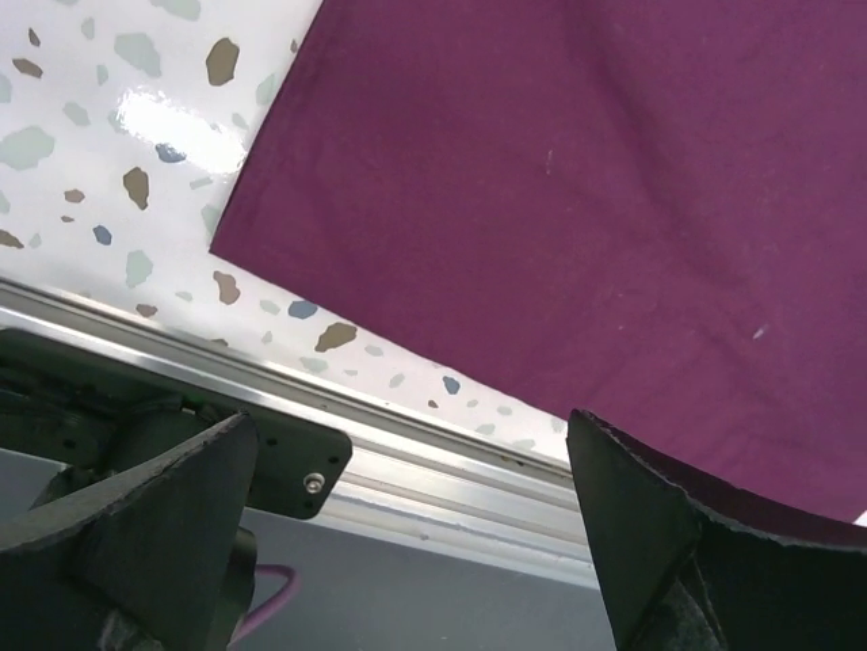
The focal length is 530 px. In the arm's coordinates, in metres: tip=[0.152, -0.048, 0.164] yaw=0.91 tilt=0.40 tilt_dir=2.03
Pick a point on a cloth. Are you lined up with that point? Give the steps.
Cloth: pixel (594, 204)
Going straight down, the gripper lands at: (372, 242)
Gap right in the image ~ 0.124 m
Gap up in the image ~ 0.017 m
Image right, in the arm's axes = (cos(yaw), sin(yaw)) = (cos(0.91), sin(0.91)) = (0.614, 0.790)
Image up, in the arm's axes = (-sin(yaw), cos(yaw)) = (-0.790, 0.614)
Move = gap right * image right + gap up * image up = 0.124 * (0.614, 0.790) + 0.017 * (-0.790, 0.614) = (0.063, 0.108) m
Goal = tip + move = (0.152, -0.048) + (0.063, 0.108) = (0.215, 0.060) m
Distance to move = sqrt(0.063**2 + 0.108**2) = 0.125 m
Lined up (within 0.02 m)? 0.125 >= 0.02, so no
